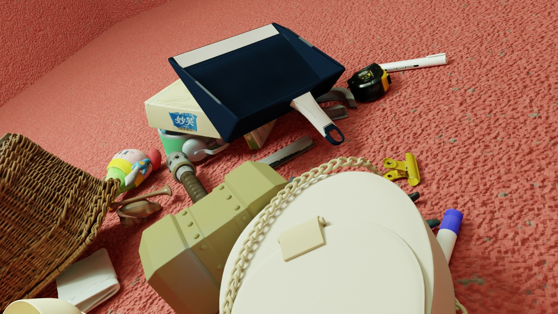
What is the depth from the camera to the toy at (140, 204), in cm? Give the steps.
Opposite edges: (116, 213), (172, 193)
True size across the view ≈ 10.2 cm
Size in the image = √((172 - 116)² + (213 - 193)²) = 59 px
Focal length ≈ 400 px
Distance = focal length · true size / size in the image = 400 · 10.2 / 59 = 69.2 cm
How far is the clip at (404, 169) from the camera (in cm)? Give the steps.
Opposite edges: (383, 175), (420, 175)
True size across the view ≈ 4.9 cm
Size in the image = 420 - 383 = 37 px
Distance = focal length · true size / size in the image = 400 · 4.9 / 37 = 53.0 cm
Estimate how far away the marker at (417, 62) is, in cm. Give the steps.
Opposite edges: (382, 68), (446, 58)
True size across the view ≈ 11.8 cm
Size in the image = √((446 - 382)² + (68 - 58)²) = 65 px
Distance = focal length · true size / size in the image = 400 · 11.8 / 65 = 72.6 cm
